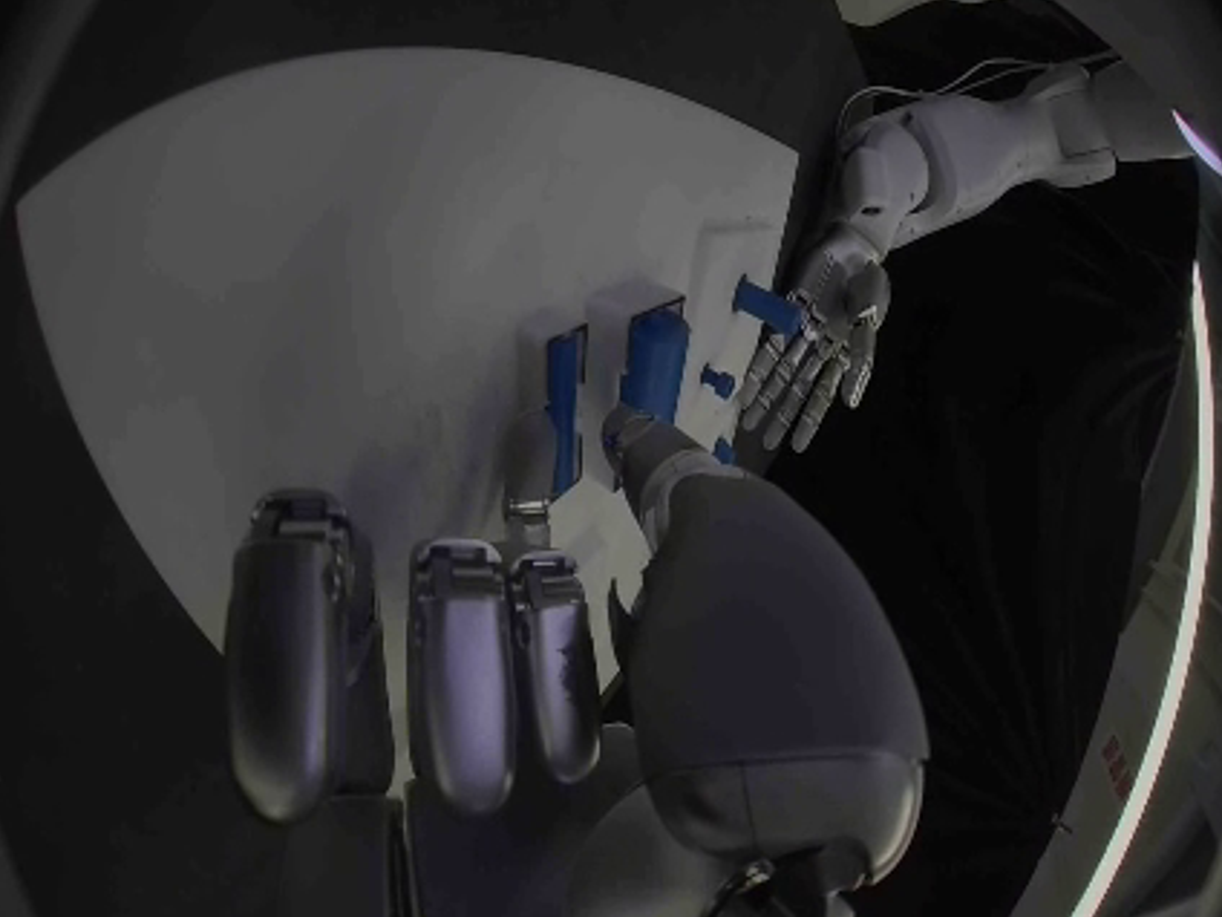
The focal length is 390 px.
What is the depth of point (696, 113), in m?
0.14
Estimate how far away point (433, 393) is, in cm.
10.4
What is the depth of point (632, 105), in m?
0.11
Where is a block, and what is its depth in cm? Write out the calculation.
Pixel: (647, 359)
Opposite edges: (627, 354), (684, 363)
Span in the image = sqrt((684 - 627)^2 + (363 - 354)^2) = 58 px
Real span: about 2.2 cm
Distance = focal length * real span / span in the image = 390 * 2.2 / 58 = 14.8 cm
